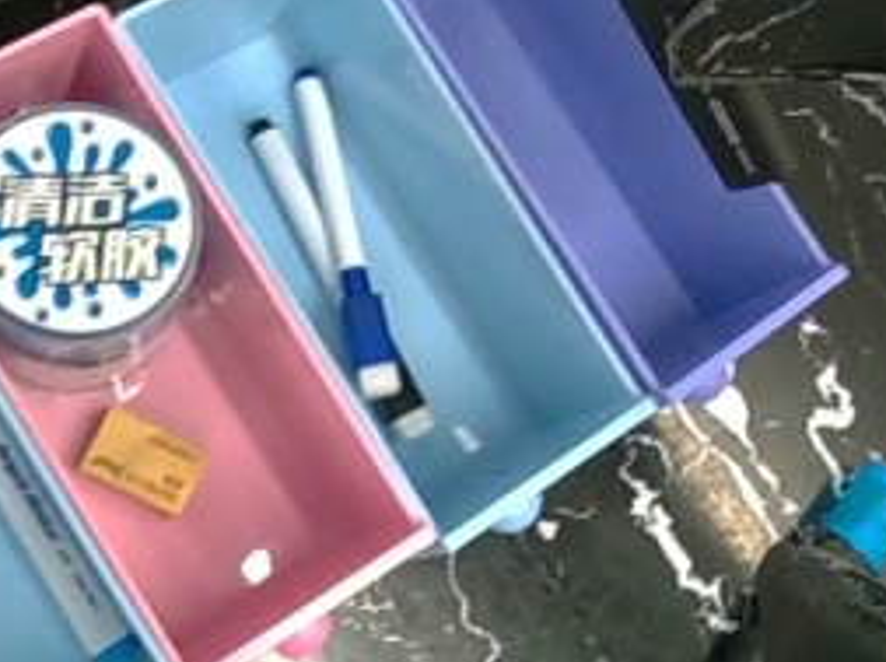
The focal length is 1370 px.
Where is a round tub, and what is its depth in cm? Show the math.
Position in the image: (75, 218)
Edges: (5, 122), (143, 342)
Size in the image = √((143 − 5)² + (342 − 122)²) = 260 px
True size ≈ 6.6 cm
Depth = focal length × true size / size in the image = 1370 × 6.6 / 260 = 34.8 cm
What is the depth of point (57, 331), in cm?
34.1
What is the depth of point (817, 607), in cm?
13.5
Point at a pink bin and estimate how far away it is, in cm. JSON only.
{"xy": [313, 460], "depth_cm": 40.5}
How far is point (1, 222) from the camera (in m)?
0.343
